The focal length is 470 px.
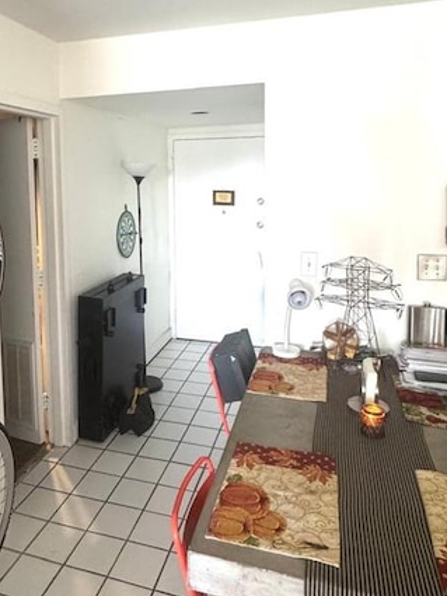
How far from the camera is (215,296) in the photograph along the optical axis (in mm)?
4427

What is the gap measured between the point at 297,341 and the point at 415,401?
2.49 ft

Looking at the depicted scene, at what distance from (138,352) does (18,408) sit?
0.85m

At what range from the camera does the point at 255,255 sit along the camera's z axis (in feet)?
13.8

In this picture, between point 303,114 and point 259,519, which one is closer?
point 259,519

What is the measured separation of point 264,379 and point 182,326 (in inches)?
98.2

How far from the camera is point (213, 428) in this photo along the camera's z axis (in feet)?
10.4

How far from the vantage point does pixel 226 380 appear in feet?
7.03

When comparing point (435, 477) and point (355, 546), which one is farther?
point (435, 477)

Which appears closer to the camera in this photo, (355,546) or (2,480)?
(355,546)

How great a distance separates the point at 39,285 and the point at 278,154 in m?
1.56

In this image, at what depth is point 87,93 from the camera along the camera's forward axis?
8.09 feet

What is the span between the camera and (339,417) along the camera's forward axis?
186 cm

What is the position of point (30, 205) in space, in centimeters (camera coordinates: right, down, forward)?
(-113, -55, 253)

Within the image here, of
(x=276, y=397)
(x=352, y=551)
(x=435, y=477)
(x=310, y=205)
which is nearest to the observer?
(x=352, y=551)

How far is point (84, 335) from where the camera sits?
2806mm

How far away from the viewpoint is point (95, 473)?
8.83ft

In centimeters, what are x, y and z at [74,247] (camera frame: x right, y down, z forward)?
(-92, -33, 275)

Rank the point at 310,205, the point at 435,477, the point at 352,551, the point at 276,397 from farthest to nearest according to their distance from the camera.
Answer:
the point at 310,205 → the point at 276,397 → the point at 435,477 → the point at 352,551

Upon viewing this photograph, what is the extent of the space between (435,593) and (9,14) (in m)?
2.53

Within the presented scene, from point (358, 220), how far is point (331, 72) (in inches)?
29.9

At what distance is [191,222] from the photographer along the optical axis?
4.27 meters

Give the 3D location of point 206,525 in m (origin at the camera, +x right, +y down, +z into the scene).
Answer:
(-0.06, 0.54, 1.28)
